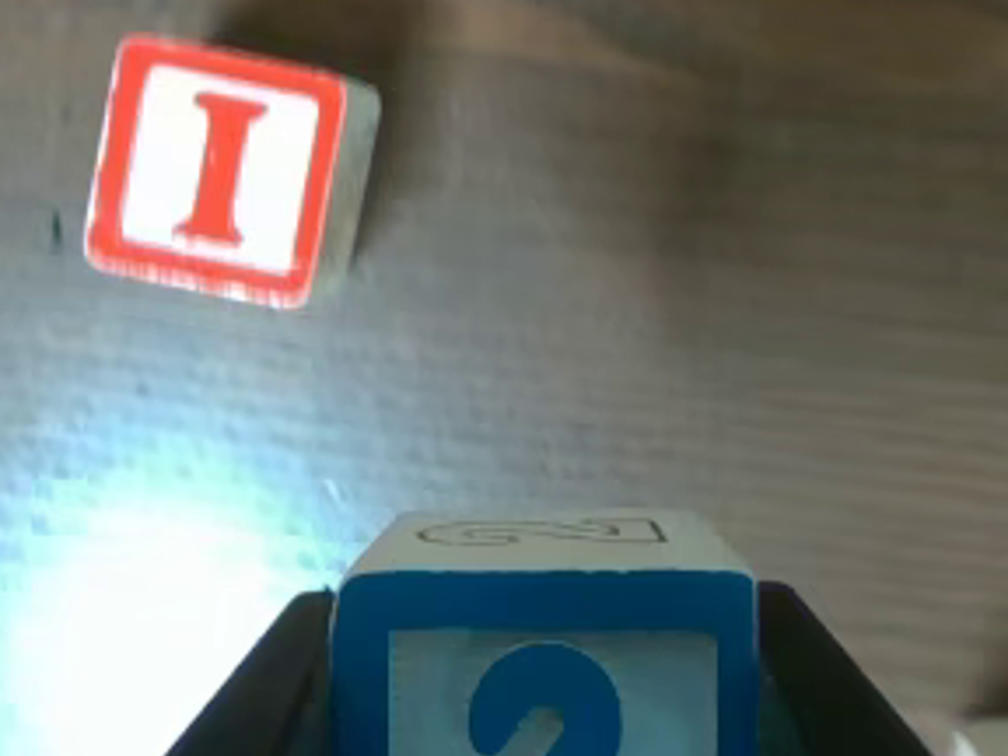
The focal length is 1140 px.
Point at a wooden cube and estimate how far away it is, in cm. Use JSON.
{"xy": [236, 141], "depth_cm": 14.4}
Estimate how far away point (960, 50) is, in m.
0.172
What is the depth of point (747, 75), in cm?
17.3
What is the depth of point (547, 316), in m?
0.176
